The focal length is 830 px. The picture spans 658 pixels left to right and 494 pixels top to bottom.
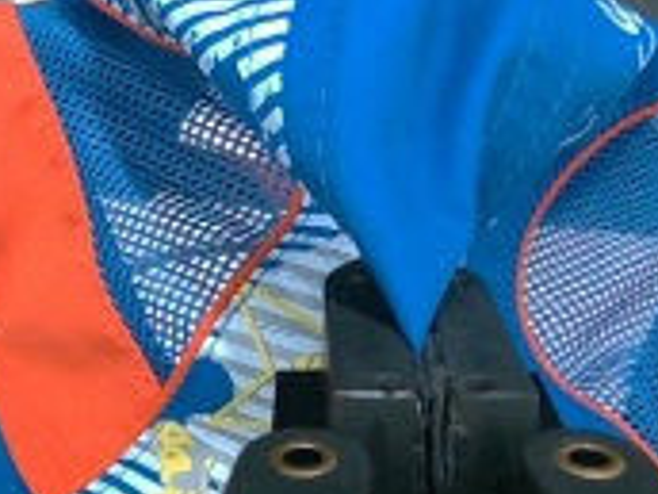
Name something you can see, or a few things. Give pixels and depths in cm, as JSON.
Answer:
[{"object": "cap", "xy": [361, 197], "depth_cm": 9.7}]

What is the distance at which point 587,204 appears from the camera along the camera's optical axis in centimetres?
13.2

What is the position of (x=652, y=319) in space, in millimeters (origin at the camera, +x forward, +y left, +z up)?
(128, -50, -11)

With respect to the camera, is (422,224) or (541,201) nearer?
(422,224)

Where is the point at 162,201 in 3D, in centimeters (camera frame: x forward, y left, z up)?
(13.7, 2.7, 0.8)

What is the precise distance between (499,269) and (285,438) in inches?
2.43

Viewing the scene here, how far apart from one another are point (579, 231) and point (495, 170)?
20 mm

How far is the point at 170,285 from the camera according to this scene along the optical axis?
13.4 centimetres

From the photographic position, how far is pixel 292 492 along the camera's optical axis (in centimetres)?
6.7

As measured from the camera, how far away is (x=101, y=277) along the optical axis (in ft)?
0.449

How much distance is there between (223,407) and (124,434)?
16 mm

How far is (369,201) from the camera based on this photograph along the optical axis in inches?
3.83

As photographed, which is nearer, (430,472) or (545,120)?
(430,472)

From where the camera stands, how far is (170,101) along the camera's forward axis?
0.135 meters

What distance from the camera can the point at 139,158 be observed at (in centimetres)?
13.8

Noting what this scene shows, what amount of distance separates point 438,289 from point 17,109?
87 millimetres

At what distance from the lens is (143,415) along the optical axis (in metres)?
0.128
